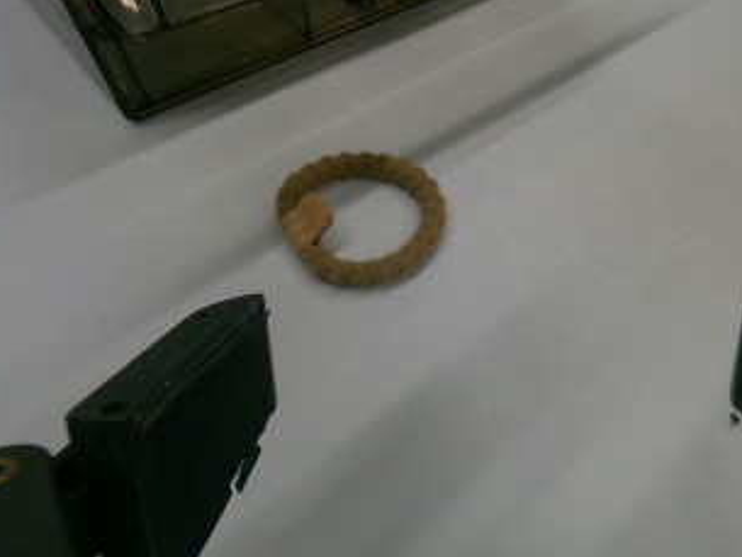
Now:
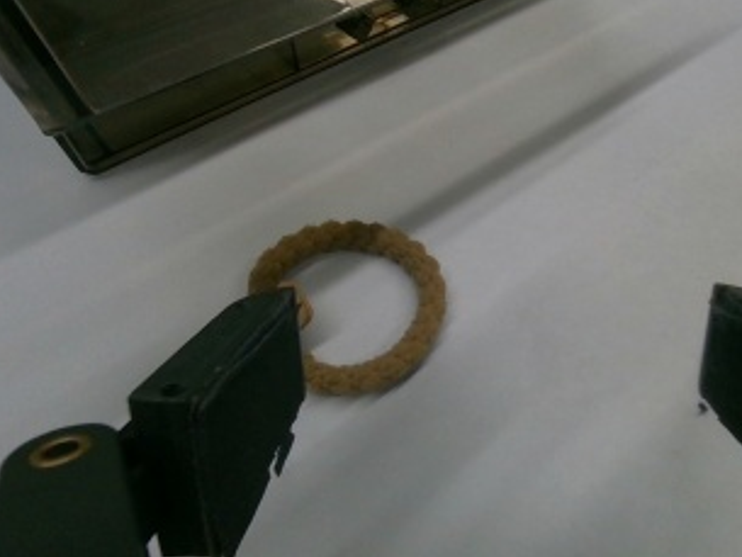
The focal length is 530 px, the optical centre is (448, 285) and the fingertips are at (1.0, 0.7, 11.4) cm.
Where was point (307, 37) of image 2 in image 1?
[319, 6]
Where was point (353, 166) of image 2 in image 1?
[363, 113]
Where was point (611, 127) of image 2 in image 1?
[586, 84]
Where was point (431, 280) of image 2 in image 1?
[432, 197]
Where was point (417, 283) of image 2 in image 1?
[420, 201]
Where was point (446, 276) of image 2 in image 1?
[445, 194]
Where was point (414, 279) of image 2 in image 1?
[417, 198]
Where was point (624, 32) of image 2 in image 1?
[594, 10]
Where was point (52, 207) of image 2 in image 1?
[100, 149]
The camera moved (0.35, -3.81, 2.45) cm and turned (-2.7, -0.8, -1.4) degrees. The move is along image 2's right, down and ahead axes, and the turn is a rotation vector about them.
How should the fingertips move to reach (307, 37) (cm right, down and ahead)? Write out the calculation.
Match in image 1: (319, 6)
Lens distortion: small
With the camera's turn undone = (319, 6) rotated by (2.7, 0.8, 1.4) degrees = (331, -29)
Parallax in y = -29 − 37 = -66 px
Pixels from centre = -29 − 285 = -314 px
Depth = (focal length × move down − pixels from centre × move ahead) / parallax = (530 × (-3.81) − (-314) × 2.45) / (-66) = (-2019.3 − (-769.3)) / (-66) = -1250 / (-66) = 18.9 cm
Right of the camera = (x − centre x) × depth / focal length = (307 − 448) × 18.9 / 530 = -5.0 cm
Down from the camera = (y − centre y) × depth / focal length = (37 − 285) × 18.9 / 530 = -8.8 cm
Offset = (right, down, depth) − fingertips = (-5.0, -8.8, 18.9) − (1.0, 0.7, 11.4) = (-6.0, -9.5, 7.5) cm
Is that point where the fingertips would close? no
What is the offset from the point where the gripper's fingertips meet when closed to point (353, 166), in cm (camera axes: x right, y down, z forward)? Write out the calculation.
Match in image 1: (363, 113)
Lens distortion: small
With the camera's turn undone = (363, 113) rotated by (2.7, 0.8, 1.4) degrees = (374, 83)
Parallax in y = 83 − 166 = -83 px
Pixels from centre = 83 − 285 = -202 px
Depth = (focal length × move down − pixels from centre × move ahead) / parallax = (530 × (-3.81) − (-202) × 2.45) / (-83) = (-2019.3 − (-494.9)) / (-83) = -1524.4 / (-83) = 18.4 cm
Right of the camera = (x − centre x) × depth / focal length = (353 − 448) × 18.4 / 530 = -3.3 cm
Down from the camera = (y − centre y) × depth / focal length = (166 − 285) × 18.4 / 530 = -4.1 cm
Offset = (right, down, depth) − fingertips = (-3.3, -4.1, 18.4) − (1.0, 0.7, 11.4) = (-4.3, -4.8, 7.0) cm
Is that point where the fingertips would close? no
